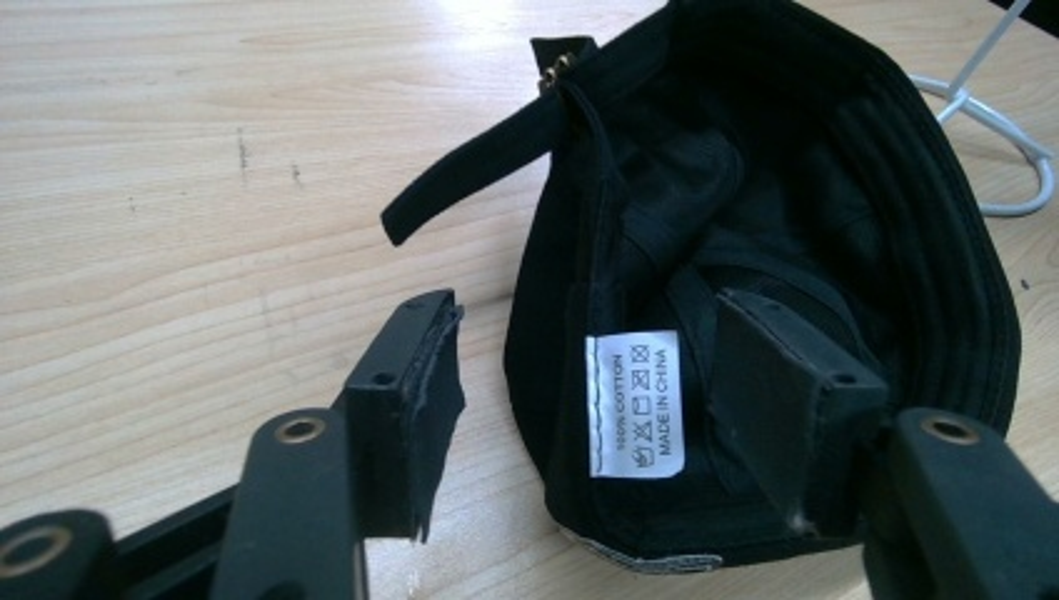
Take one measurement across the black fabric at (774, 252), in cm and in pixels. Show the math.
True size ≈ 18.6 cm
Opposite edges: (512, 405), (950, 150)
Apparent size = √((950 - 512)² + (405 - 150)²) = 507 px
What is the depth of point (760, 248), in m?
0.215
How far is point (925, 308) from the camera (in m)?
0.195
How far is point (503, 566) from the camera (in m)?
0.153
